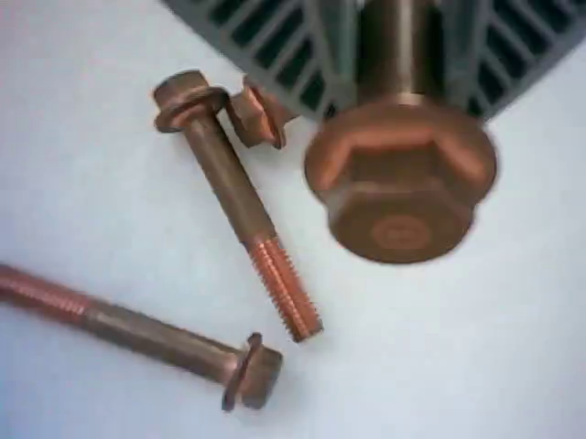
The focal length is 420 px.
The camera sees the surface at 27,20 at a depth of 22.2 centimetres.
The actual distance between the surface at 27,20 and the surface at 213,77 is close to 10.4 centimetres.
The distance between the lens and the surface at 213,77 is 22.3 centimetres.
distance from the surface at 91,103 to the surface at 150,133 is roughly 3.5 centimetres
Measured from the camera, the surface at 139,103 is 22.8 centimetres away.
The range from the camera to the surface at 583,188 is 22.7 centimetres.
The surface at 91,103 sits 22.9 centimetres from the camera.
Measured from the camera, the surface at 150,133 is 23.1 centimetres away.
